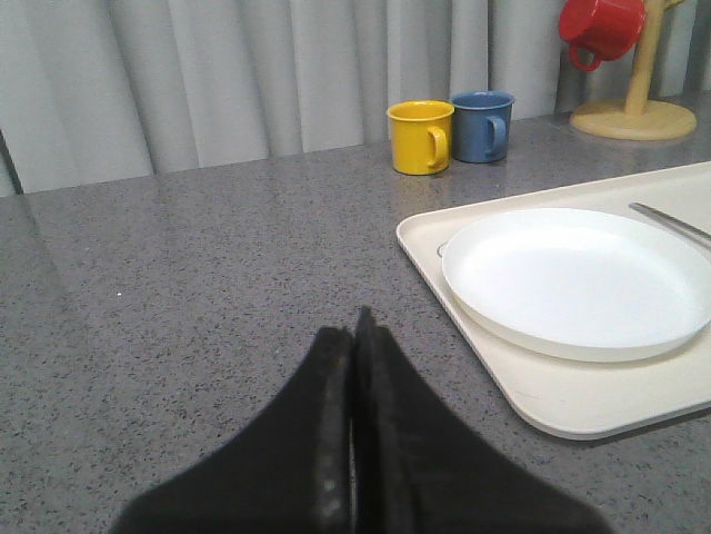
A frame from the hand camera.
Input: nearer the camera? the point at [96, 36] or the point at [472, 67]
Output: The point at [96, 36].
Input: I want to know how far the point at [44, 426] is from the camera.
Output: 12.8 inches.
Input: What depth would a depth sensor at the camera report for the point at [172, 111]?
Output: 26.4 inches.
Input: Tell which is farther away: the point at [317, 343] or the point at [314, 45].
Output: The point at [314, 45].
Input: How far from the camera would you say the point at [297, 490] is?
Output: 2.5 inches.
